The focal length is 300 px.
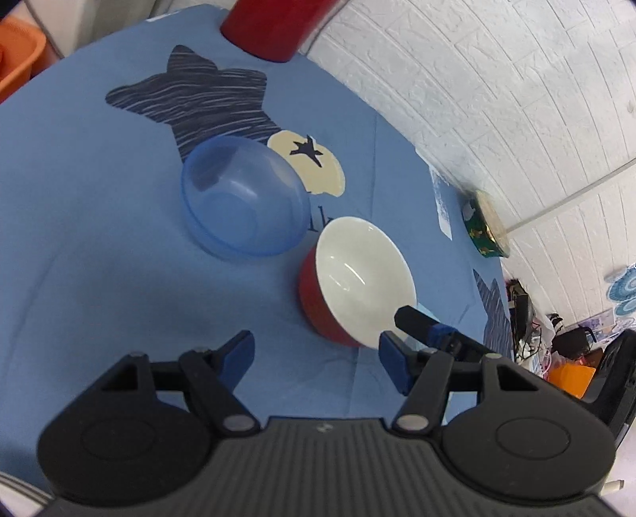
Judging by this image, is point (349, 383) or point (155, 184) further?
point (349, 383)

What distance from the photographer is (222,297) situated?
20.2 centimetres

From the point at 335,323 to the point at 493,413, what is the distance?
0.142 meters

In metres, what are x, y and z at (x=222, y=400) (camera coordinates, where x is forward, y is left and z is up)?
(0.067, 0.027, -0.035)

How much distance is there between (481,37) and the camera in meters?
0.351

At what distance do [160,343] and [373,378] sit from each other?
188 millimetres

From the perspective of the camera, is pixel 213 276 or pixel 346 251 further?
pixel 346 251

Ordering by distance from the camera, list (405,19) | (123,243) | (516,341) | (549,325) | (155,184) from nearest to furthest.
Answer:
(123,243) → (155,184) → (405,19) → (516,341) → (549,325)

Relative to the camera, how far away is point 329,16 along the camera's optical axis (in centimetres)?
37.9

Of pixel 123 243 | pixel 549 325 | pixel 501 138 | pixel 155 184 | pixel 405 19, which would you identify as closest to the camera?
pixel 123 243

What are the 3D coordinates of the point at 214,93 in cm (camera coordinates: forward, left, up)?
(27.0, 12.6, 18.9)

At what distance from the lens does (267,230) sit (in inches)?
9.39

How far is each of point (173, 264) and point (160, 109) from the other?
15.8cm

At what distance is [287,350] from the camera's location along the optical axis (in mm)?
219

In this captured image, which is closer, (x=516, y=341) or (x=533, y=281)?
(x=516, y=341)

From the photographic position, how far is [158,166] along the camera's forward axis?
202mm

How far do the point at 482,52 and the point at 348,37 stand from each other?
24.5 centimetres

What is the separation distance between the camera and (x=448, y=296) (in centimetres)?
41.0

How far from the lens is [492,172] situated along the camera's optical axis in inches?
22.90

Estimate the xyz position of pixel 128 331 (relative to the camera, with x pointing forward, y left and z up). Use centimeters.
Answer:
(15.0, 12.4, -4.1)

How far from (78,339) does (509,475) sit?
0.204 metres

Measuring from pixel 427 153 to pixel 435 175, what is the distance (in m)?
0.054

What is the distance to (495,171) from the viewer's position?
1.892ft
